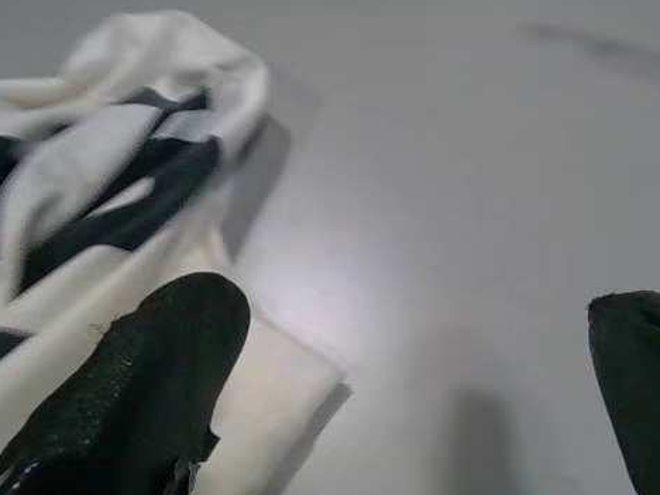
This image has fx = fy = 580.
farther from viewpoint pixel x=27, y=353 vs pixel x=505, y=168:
pixel x=505, y=168
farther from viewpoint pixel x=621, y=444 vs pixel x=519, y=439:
pixel x=519, y=439
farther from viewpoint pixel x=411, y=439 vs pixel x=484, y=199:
pixel x=484, y=199
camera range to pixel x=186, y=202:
20.1cm
